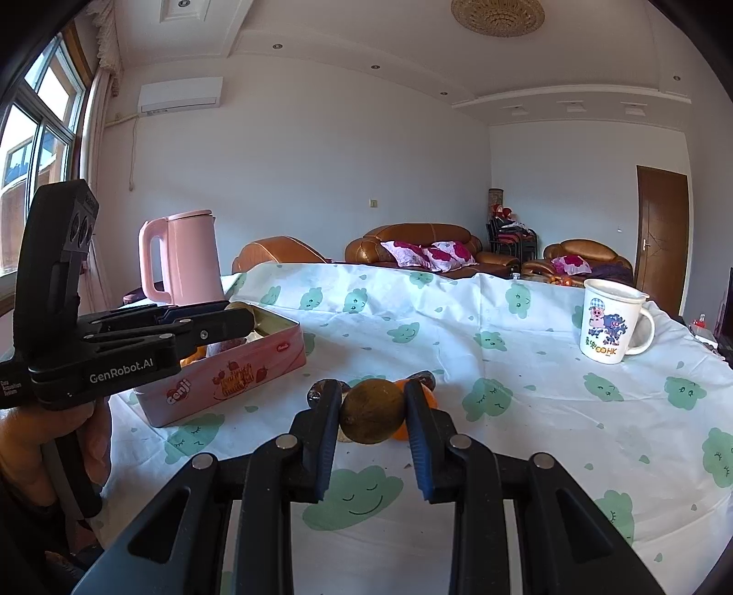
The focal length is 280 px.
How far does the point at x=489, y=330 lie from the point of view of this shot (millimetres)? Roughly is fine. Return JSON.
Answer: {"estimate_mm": 393}
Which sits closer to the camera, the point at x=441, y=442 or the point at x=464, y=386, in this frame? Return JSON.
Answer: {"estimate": "point at x=441, y=442"}
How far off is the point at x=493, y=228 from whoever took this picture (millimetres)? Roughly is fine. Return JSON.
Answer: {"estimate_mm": 3914}
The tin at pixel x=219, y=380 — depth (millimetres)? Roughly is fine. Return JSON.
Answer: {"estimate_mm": 241}
